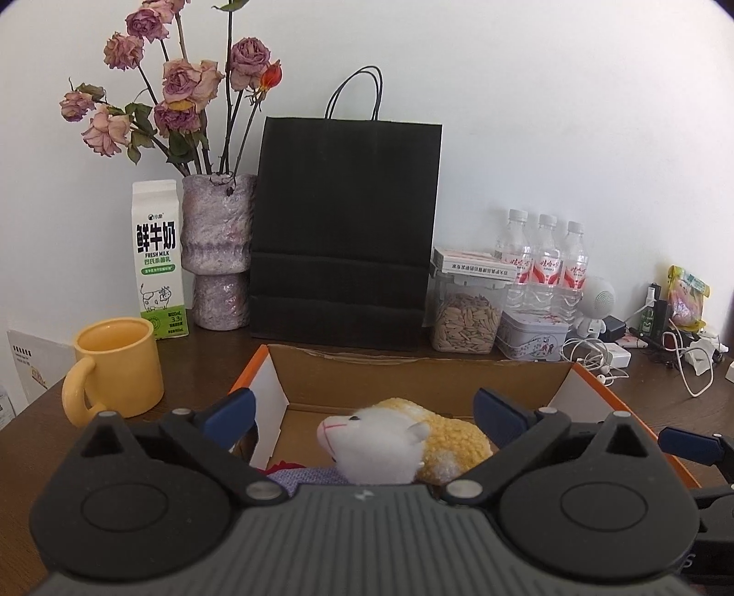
how far away is the point at 603,208 from the camera in this shot 54.6 centimetres
Of the two, the point at 241,86 and the point at 460,344, which is closest to the camera? the point at 241,86
The point at 284,504 — depth? 5.4 centimetres
What depth would a depth sensor at the camera report for the point at 615,284? 58.9 centimetres
What's farther from the viewpoint: the point at 483,458 or the point at 578,103? the point at 578,103
How far does the point at 460,344 sit from the point at 578,103? 53.0 centimetres
